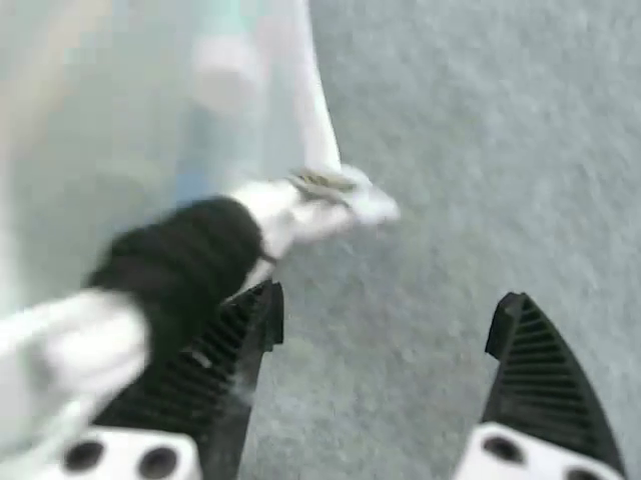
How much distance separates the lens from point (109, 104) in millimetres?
216

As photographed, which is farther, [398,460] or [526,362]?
[398,460]

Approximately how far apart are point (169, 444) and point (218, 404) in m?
0.01

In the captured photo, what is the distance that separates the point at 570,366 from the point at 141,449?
84mm

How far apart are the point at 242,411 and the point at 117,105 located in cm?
17.3

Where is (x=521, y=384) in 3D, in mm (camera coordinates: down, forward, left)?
(29, 91, -41)

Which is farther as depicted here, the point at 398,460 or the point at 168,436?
the point at 398,460

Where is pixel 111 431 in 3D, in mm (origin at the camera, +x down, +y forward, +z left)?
(32, 76, 34)

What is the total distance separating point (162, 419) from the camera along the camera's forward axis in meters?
0.08

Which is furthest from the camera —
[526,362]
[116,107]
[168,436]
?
[116,107]

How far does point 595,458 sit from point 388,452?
200 millimetres

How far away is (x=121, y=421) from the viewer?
0.262ft

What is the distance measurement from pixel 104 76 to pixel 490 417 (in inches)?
8.43

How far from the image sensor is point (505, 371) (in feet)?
0.31

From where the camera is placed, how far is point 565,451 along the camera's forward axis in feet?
0.24

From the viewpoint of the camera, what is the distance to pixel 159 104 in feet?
0.72

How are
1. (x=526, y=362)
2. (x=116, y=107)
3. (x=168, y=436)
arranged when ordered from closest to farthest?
(x=168, y=436) → (x=526, y=362) → (x=116, y=107)

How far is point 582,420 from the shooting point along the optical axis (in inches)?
3.19

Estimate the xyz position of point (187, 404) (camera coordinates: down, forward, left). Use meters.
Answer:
(0.032, 0.086, 0.024)

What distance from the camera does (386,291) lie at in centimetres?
24.5

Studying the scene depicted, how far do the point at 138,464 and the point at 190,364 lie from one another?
0.03 metres

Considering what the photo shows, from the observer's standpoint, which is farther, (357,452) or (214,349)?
(357,452)

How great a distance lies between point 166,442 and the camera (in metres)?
0.07
